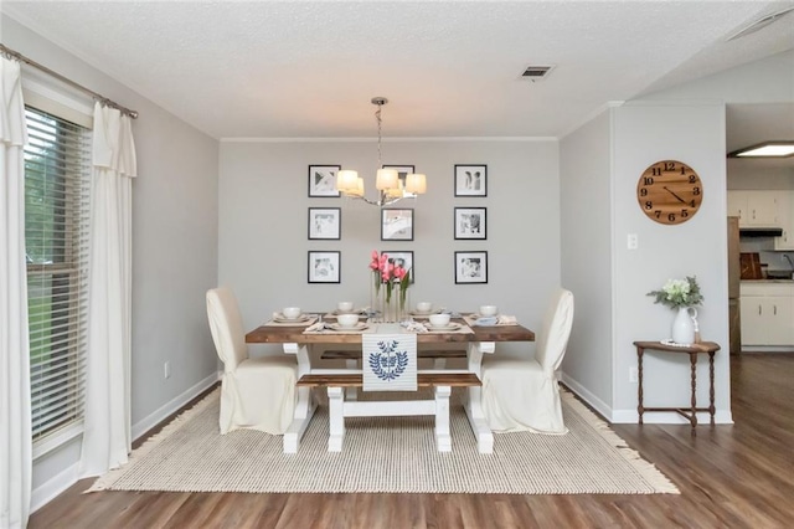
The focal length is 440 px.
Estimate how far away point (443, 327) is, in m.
2.945
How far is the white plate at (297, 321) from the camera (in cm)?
329.7
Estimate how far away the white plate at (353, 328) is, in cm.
298.2
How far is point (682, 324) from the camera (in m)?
3.146
